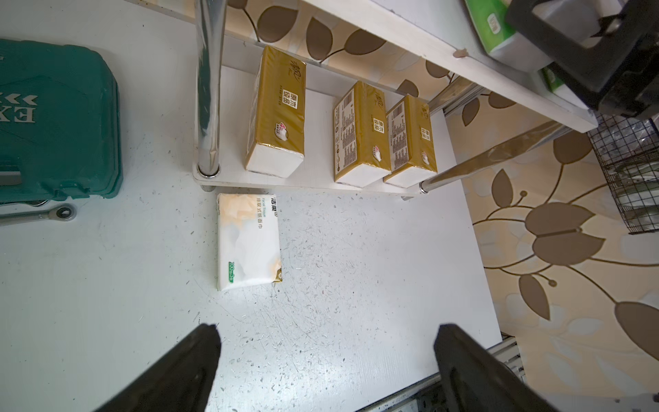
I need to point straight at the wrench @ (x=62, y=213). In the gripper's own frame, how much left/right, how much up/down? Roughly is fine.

It's 344 millimetres left and 56 millimetres down in the gripper's frame.

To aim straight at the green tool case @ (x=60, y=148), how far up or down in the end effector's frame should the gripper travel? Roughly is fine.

A correction of 22 millimetres up.

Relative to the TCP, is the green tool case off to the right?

no

